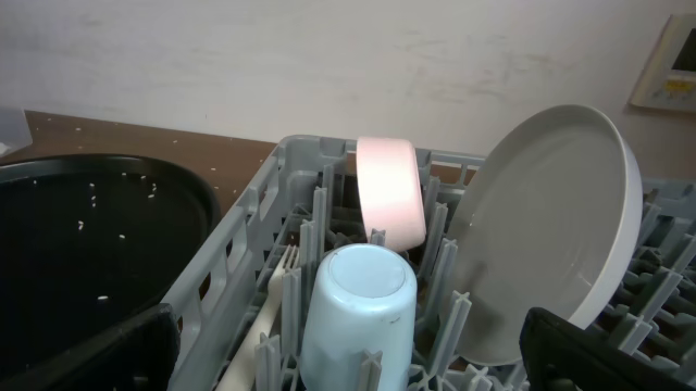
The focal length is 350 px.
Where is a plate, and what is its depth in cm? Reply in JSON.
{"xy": [545, 226], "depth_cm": 24.6}
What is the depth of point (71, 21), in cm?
58.7
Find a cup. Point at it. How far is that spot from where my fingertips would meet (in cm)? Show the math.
Where the fingertips would meet: pixel (344, 324), depth ≈ 9.5 cm
Cup: pixel (361, 316), depth ≈ 18.3 cm
Forward = object depth - fingertip depth = 18.3 - 9.5 = 8.8 cm
Right of the fingertips ≈ 0.9 cm
Down from the fingertips ≈ 2.8 cm
Distance = sqrt(forward^2 + right^2 + down^2) = sqrt(8.8^2 + 0.9^2 + 2.8^2) = 9.3 cm
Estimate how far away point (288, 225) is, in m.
0.407
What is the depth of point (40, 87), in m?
0.656
